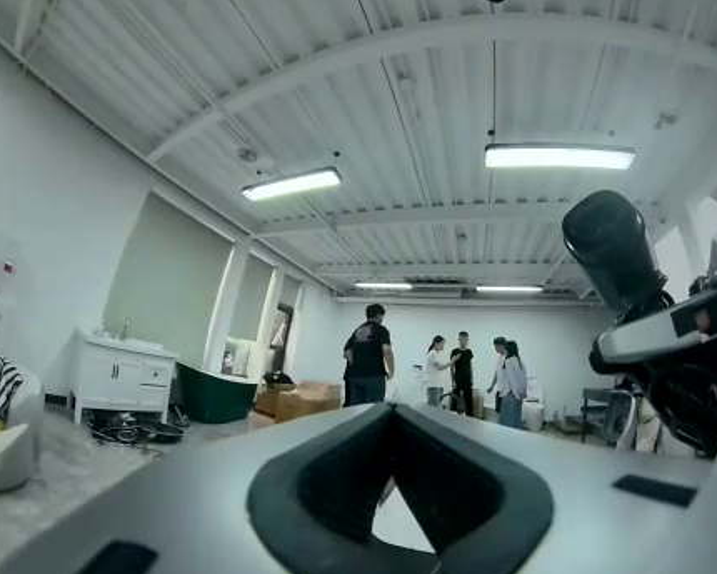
Operator: what depth is the spot at [277, 64] at
Robot: 141cm
Operator: For this photo, is the spot at [350, 219] or the spot at [372, 97] closer to the camera?
Robot: the spot at [372, 97]
Operator: What's the length of the vector from the spot at [399, 109] to the spot at [391, 151]?
Robot: 45cm
